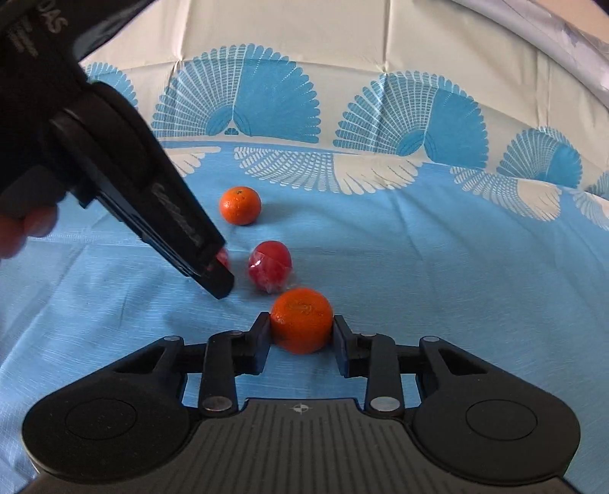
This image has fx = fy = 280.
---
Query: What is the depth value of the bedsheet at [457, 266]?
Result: roughly 21.4 cm
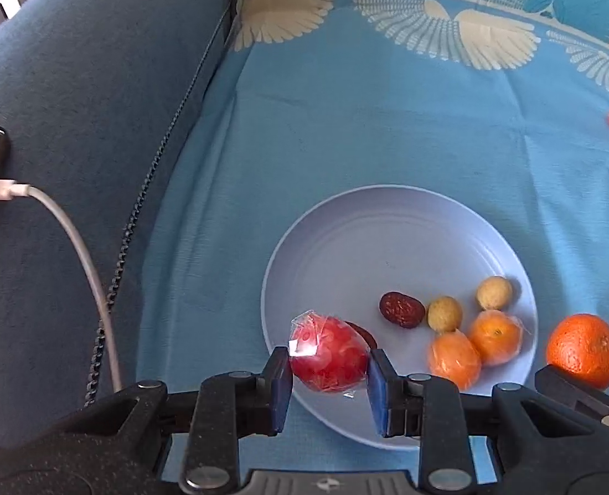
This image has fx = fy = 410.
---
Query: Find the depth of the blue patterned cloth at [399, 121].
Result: roughly 39.2 cm
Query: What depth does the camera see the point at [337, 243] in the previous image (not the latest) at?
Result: roughly 23.4 cm
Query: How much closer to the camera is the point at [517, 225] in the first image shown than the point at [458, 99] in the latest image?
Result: 13.4 cm
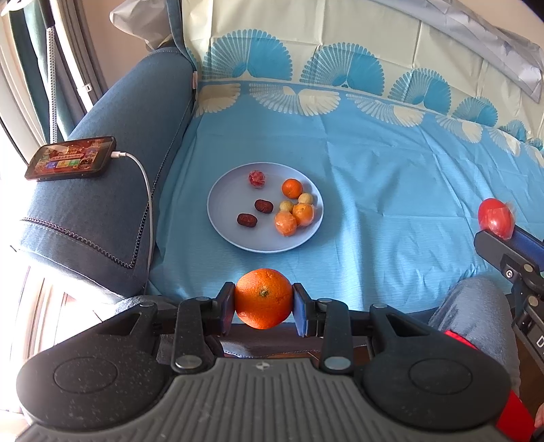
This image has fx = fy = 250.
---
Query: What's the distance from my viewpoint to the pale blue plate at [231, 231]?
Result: roughly 40.9 cm
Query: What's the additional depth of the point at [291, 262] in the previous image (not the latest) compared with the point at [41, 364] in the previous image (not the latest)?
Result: roughly 11.3 cm
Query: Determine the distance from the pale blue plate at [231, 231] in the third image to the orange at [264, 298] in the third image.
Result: roughly 28.4 cm
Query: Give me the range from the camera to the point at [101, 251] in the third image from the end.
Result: roughly 21.7 cm
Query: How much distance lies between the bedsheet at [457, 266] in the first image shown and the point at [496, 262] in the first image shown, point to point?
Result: roughly 5.0 cm
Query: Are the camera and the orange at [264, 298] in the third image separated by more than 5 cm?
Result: yes
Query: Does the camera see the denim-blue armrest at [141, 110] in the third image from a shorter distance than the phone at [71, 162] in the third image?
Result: no
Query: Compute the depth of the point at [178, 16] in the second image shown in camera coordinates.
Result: roughly 33.5 cm
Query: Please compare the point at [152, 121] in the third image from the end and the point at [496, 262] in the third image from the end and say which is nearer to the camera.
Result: the point at [496, 262] in the third image from the end
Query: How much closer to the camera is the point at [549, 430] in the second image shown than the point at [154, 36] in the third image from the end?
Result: 24.4 cm
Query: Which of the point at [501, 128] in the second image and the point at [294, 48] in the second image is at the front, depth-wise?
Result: the point at [501, 128] in the second image
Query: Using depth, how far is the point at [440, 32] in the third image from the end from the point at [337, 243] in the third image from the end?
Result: roughly 40.8 cm
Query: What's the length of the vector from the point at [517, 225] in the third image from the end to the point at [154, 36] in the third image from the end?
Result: roughly 60.8 cm
